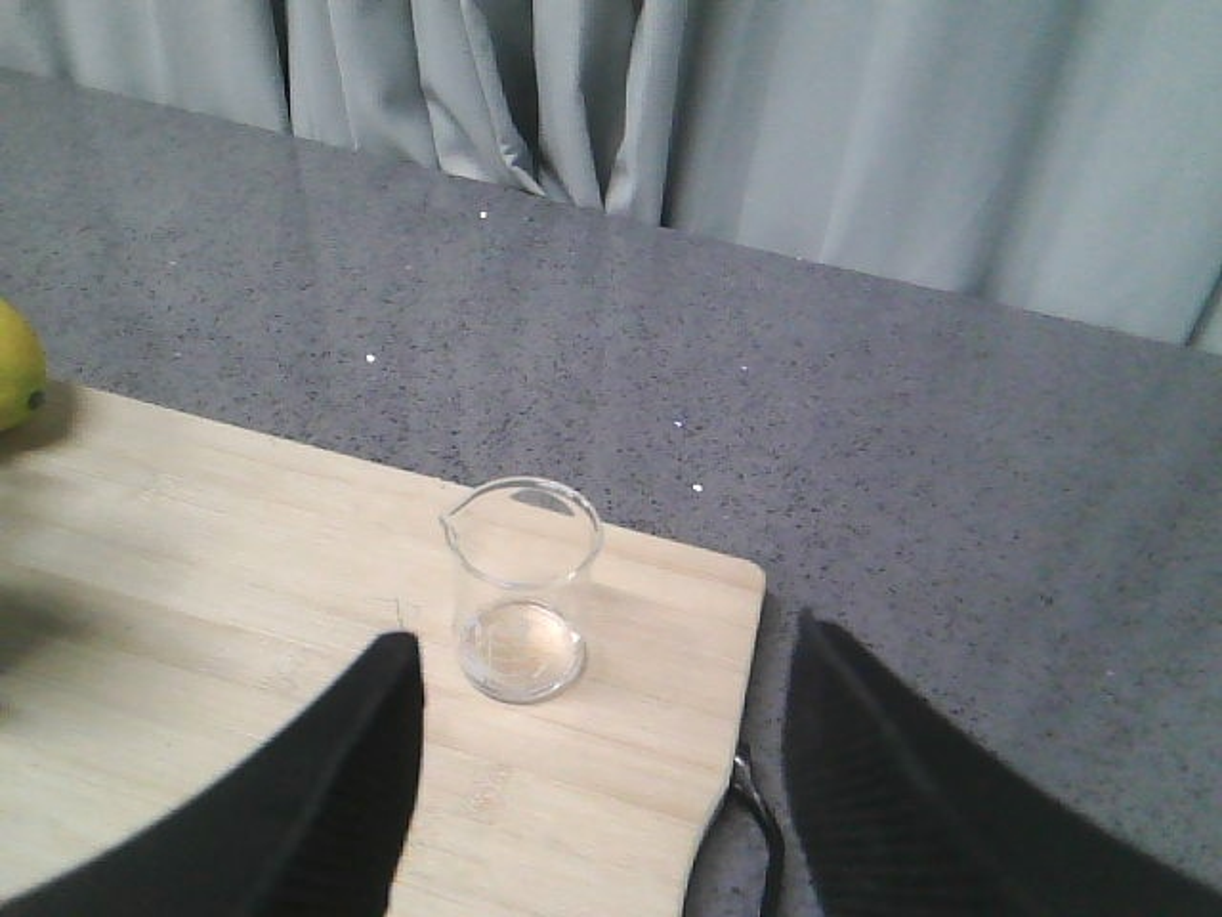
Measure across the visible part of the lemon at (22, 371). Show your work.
Real size ≈ 4.0 cm
Edge pixels: (22, 318), (22, 421)
Size in the image = 421 − 318 = 103 px
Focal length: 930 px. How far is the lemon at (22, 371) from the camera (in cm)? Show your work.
Depth = focal length × real size / size in the image = 930 × 4.0 / 103 = 36.1 cm
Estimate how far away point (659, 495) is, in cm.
42.6
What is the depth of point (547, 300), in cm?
55.1
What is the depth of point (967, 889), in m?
0.064
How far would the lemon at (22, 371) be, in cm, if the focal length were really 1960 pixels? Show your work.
Depth = focal length × real size / size in the image = 1960 × 4.0 / 103 = 76.1 cm
